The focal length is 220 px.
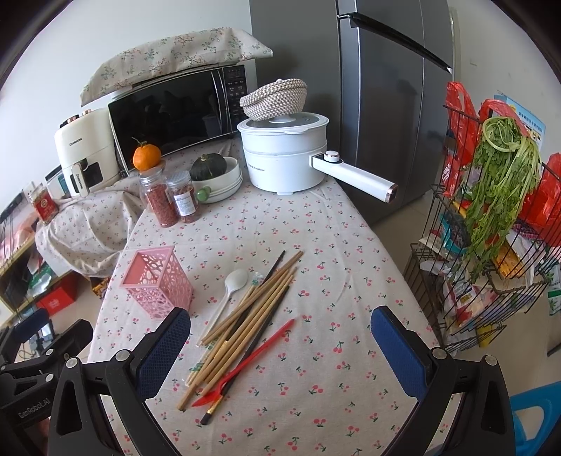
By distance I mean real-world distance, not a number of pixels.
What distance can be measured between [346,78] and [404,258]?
2.177 ft

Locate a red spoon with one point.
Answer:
[245, 365]

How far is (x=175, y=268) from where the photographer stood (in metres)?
0.294

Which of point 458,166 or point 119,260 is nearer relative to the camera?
point 458,166

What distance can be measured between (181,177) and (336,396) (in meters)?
0.487

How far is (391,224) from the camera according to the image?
87.8 centimetres

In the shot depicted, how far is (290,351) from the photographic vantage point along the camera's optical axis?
0.265 metres

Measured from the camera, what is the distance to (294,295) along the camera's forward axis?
13.13 inches

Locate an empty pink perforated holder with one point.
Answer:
[157,280]

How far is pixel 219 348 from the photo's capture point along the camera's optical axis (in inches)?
10.62

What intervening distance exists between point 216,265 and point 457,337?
52.4cm

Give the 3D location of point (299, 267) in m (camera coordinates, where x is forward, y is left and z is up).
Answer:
(0.374, -0.030, -0.036)

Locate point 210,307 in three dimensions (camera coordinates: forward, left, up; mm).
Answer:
(325, 114, -97)

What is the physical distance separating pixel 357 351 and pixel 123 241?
0.791 meters

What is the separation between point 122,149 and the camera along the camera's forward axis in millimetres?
466

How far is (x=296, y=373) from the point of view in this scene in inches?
9.52

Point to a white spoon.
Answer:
(230, 293)

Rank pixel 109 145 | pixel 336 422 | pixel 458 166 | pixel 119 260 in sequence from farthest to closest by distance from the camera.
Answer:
pixel 109 145, pixel 119 260, pixel 458 166, pixel 336 422

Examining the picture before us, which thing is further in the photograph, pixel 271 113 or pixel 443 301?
pixel 271 113

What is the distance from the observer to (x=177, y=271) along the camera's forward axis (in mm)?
301
